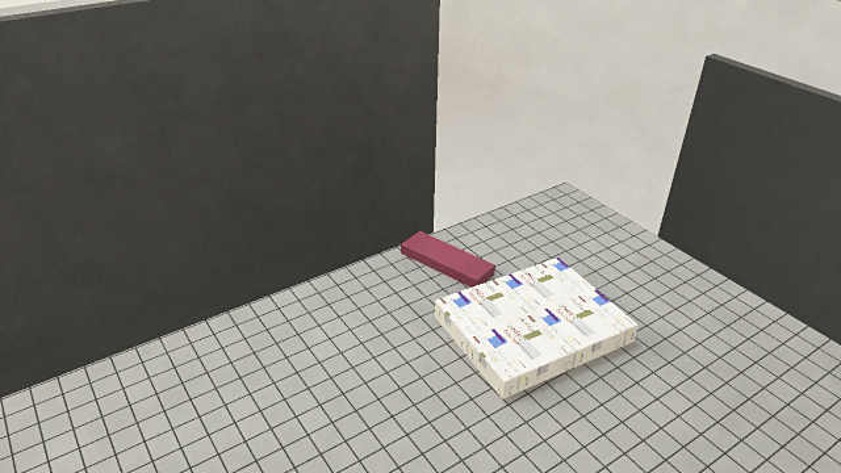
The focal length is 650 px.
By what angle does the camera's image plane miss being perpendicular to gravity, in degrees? 55
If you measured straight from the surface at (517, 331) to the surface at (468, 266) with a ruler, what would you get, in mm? 119
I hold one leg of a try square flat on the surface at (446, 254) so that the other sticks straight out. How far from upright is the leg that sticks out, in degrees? 0
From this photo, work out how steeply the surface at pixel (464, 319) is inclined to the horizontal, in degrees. 1
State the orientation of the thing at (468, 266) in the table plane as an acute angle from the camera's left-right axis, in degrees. 38
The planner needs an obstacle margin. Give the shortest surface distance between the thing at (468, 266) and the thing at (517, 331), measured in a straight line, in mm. 16
